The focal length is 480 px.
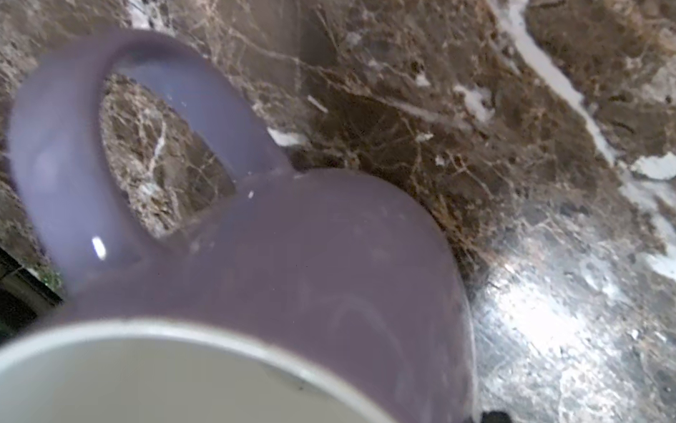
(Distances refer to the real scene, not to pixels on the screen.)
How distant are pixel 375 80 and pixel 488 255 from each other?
6.0 cm

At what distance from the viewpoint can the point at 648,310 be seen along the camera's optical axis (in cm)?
12.9

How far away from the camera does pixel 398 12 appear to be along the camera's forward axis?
13.2 cm

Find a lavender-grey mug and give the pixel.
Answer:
(298, 262)

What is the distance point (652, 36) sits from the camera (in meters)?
0.11

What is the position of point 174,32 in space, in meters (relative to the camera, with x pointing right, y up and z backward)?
(-0.048, 0.053, -0.164)

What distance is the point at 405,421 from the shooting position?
2.70 inches

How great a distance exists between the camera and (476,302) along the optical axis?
0.15 m

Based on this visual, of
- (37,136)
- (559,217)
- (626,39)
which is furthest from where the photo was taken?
(559,217)

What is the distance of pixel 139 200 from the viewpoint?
19.2cm

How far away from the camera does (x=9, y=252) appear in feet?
0.75

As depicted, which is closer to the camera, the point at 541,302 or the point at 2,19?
the point at 541,302

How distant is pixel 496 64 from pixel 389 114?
35 mm

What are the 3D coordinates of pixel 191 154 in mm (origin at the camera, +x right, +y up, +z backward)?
(-46, 18, -177)

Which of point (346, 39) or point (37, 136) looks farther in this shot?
point (346, 39)

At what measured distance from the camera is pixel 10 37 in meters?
0.19

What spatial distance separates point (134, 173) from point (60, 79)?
10.9cm
